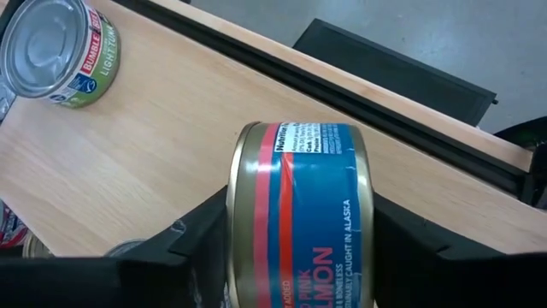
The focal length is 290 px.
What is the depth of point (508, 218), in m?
0.145
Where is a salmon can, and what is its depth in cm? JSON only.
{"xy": [299, 215], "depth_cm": 8.4}
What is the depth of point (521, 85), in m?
0.931
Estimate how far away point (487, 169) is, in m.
0.245
